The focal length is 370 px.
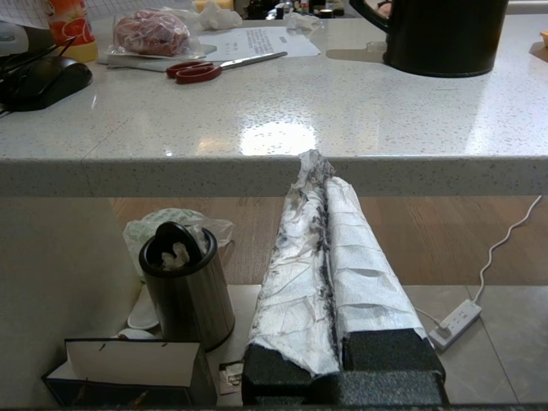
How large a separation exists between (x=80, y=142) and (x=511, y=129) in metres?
0.39

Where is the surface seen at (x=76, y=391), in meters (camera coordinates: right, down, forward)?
(-0.429, 0.403, 0.805)

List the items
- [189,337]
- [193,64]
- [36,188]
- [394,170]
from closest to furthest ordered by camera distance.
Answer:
[394,170] → [36,188] → [193,64] → [189,337]

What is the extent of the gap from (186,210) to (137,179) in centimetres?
114.4

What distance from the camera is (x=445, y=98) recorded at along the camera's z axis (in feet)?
1.30

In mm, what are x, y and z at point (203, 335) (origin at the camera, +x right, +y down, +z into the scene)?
(-204, 373, 1067)

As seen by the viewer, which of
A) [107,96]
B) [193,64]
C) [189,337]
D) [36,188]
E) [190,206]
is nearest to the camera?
[36,188]

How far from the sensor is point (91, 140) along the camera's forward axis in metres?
0.34

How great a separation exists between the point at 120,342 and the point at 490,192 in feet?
2.72

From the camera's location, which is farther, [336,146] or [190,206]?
[190,206]

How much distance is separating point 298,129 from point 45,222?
753 mm

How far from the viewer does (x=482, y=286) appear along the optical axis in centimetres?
121.8

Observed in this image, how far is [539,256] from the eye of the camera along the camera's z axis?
1364mm

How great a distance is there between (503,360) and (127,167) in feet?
3.75

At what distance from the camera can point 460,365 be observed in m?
1.02

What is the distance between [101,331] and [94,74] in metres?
0.79

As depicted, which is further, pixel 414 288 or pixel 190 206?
pixel 190 206

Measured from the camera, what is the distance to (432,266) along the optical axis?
1.37 m

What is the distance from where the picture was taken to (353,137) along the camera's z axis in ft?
1.07

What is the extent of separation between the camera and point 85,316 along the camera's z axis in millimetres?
972

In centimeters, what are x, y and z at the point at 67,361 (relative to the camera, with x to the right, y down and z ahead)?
(-47.1, 35.5, 84.6)

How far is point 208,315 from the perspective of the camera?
3.431 ft

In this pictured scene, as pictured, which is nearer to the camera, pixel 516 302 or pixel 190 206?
pixel 516 302
